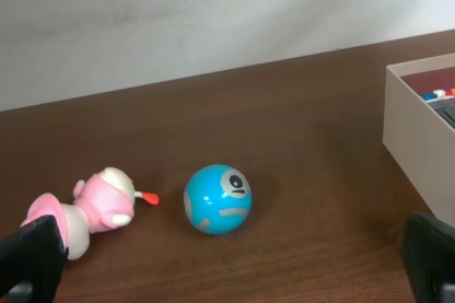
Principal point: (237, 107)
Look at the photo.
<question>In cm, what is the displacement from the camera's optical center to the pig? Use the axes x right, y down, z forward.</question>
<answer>(-13.4, 9.6, 32.0)</answer>
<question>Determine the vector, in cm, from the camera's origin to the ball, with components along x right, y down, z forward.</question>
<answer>(-1.5, 7.5, 28.6)</answer>
